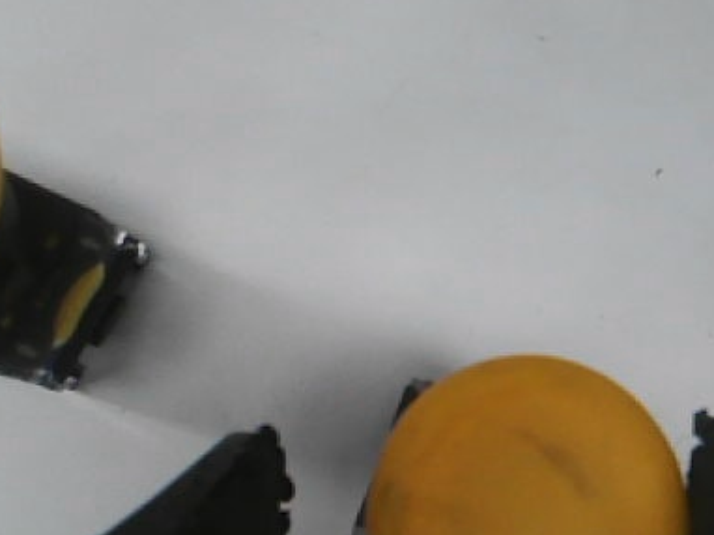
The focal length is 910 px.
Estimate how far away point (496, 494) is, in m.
0.106
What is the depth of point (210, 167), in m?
0.185
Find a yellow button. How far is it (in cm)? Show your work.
Location: (528, 504)
Endpoints: (367, 523), (686, 523)
Size in pixels = 686 - 367 = 319 px
Actual size ~ 3.8 cm
Distance = focal length * actual size / size in pixels = 910 * 3.8 / 319 = 10.8 cm
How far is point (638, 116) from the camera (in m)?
0.198
